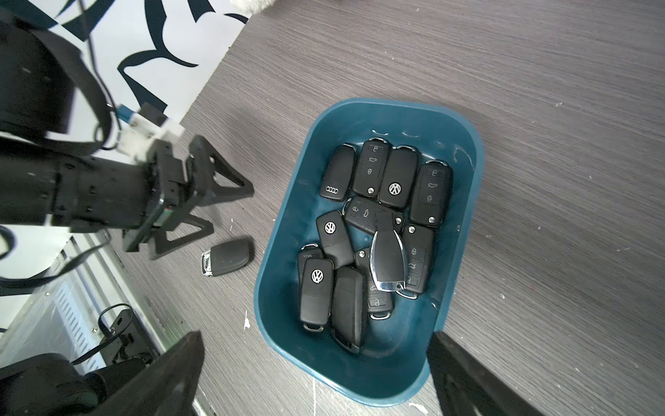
Required end-effector translation to the storage box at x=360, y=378? Roughly is fine. Don't use digits.
Three centimetres right, thirteen centimetres down and six centimetres forward

Is the car key at a distance of less than 16 centimetres from the tips of the gripper fingers?
Nope

